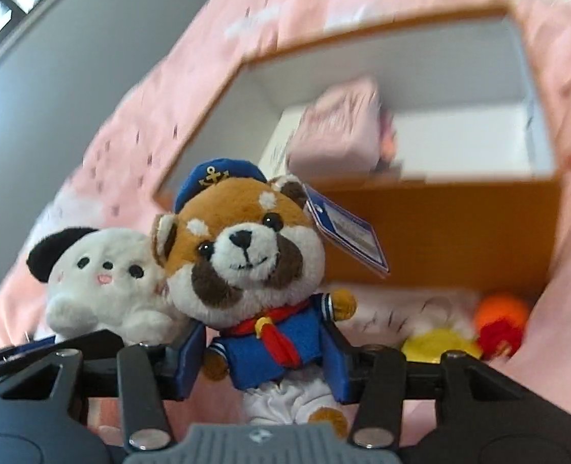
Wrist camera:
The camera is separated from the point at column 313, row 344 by 12.0 centimetres.
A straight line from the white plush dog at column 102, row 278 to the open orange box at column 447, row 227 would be 18.3 centimetres long.
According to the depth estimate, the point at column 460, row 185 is 17.5 centimetres from the camera.
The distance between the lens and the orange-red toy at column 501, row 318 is 22.2 centimetres.
